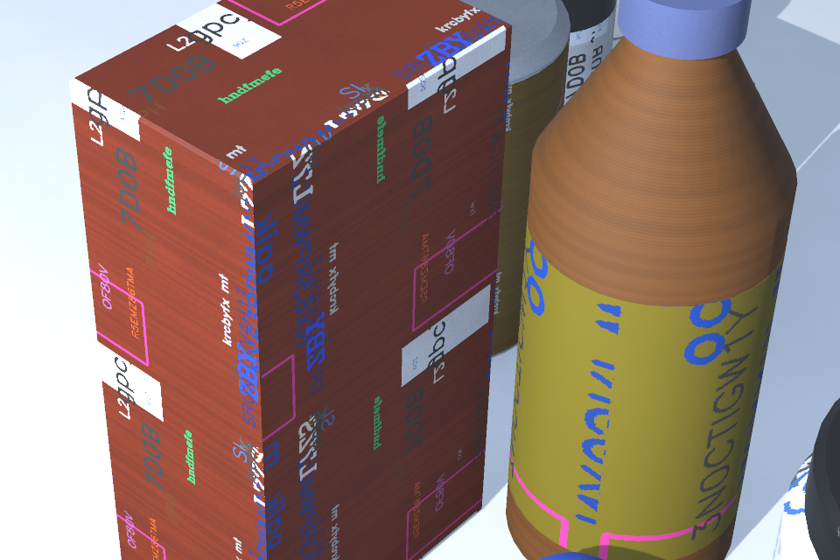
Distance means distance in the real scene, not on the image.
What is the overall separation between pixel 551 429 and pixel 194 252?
12.1 cm

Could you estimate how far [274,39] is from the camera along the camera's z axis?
44.0 cm

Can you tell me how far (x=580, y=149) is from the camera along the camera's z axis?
1.495ft

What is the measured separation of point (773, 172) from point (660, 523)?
0.105 metres

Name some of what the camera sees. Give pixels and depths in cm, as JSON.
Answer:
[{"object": "bottle", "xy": [647, 294], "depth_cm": 45.8}]

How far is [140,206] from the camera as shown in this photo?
431 millimetres

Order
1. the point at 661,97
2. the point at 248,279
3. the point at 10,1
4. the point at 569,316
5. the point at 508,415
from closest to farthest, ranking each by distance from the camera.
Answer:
the point at 248,279
the point at 661,97
the point at 569,316
the point at 508,415
the point at 10,1

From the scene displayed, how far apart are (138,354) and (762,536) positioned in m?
0.192

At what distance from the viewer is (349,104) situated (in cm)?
42.0

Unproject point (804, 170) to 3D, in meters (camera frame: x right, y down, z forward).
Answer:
(0.137, -0.039, 0.685)

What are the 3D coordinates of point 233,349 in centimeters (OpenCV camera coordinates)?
(-4.2, 1.6, 43.4)

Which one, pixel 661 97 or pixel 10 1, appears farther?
pixel 10 1

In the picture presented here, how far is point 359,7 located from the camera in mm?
452

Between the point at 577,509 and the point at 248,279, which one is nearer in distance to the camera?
the point at 248,279

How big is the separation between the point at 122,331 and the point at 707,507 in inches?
6.40

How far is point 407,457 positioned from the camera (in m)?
0.502

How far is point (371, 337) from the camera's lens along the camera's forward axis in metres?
0.462

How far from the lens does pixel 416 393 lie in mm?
491
